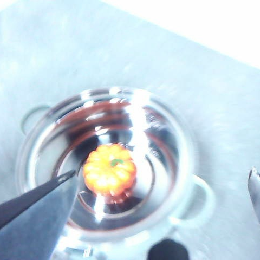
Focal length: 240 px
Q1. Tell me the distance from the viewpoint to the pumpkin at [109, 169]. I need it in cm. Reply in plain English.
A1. I'd say 35.3 centimeters.

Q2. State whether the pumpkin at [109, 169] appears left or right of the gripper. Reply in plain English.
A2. My answer: left.

